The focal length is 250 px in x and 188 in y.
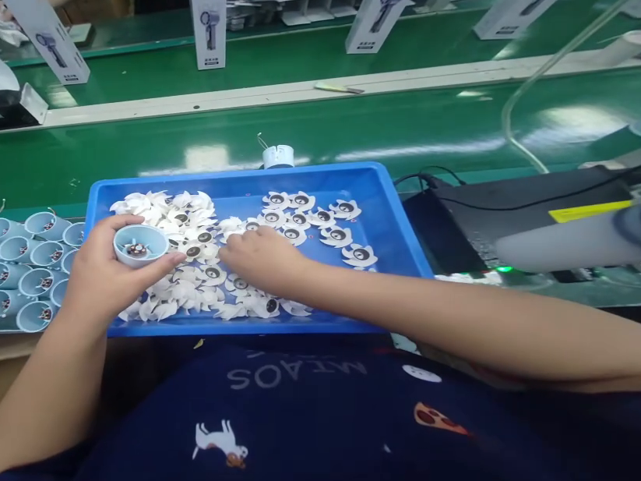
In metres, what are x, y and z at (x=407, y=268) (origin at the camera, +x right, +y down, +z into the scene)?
(0.100, 0.046, 0.407)

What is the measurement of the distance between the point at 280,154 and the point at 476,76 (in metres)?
0.55

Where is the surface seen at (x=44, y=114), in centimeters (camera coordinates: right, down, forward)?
(-62.4, -41.5, 36.3)

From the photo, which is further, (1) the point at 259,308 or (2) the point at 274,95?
(2) the point at 274,95

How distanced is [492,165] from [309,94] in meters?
0.40

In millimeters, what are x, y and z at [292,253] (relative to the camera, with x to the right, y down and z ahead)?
(-27, 18, 276)

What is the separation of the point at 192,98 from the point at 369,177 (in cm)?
48.1

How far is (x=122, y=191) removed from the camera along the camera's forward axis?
310 millimetres

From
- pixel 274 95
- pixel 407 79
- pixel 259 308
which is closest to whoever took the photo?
pixel 259 308

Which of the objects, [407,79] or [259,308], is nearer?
[259,308]

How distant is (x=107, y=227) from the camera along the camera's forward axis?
0.16 m

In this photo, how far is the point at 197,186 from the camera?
364 millimetres

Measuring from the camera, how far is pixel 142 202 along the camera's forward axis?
0.31 m

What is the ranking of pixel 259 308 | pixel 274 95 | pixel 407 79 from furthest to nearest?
pixel 407 79
pixel 274 95
pixel 259 308

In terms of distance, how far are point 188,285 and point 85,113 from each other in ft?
2.14

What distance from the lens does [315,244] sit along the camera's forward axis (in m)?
0.43

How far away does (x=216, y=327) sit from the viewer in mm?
290

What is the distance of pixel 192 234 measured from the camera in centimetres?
34.3

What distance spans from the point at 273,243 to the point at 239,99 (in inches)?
20.39

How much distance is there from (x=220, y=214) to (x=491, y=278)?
447mm

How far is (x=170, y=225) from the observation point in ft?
1.10

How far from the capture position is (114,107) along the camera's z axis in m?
0.45
